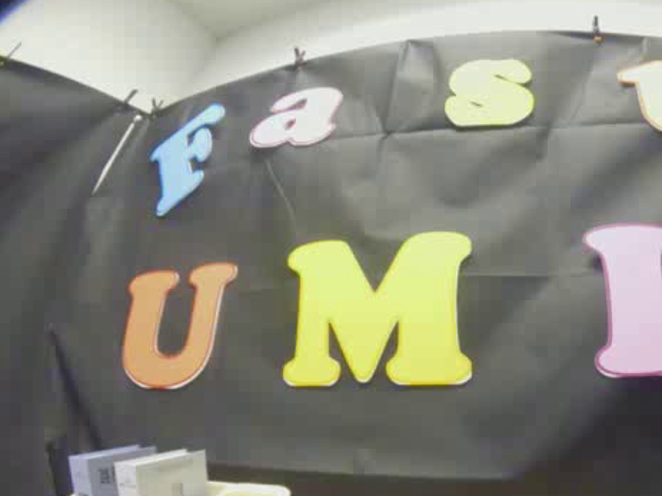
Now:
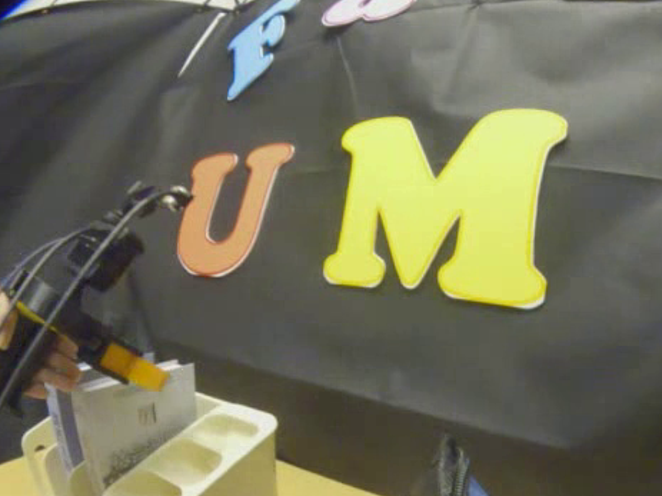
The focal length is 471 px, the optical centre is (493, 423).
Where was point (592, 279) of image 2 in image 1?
[503, 354]
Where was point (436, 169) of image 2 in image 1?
[374, 285]
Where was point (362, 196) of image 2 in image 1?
[313, 311]
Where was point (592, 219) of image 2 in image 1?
[495, 308]
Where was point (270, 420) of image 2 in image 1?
[283, 490]
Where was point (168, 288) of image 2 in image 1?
[116, 401]
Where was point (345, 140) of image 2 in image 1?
[290, 262]
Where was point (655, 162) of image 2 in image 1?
[534, 263]
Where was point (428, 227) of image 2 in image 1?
[373, 333]
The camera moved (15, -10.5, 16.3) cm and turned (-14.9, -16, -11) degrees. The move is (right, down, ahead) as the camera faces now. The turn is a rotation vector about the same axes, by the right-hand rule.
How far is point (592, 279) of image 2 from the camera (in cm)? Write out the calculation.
Same point in image 1: (503, 354)
Lens distortion: too large to triangulate
Depth ≈ 52.2 cm
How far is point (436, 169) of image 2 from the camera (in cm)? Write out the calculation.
Same point in image 1: (374, 285)
Lens distortion: too large to triangulate
Depth ≈ 56.6 cm
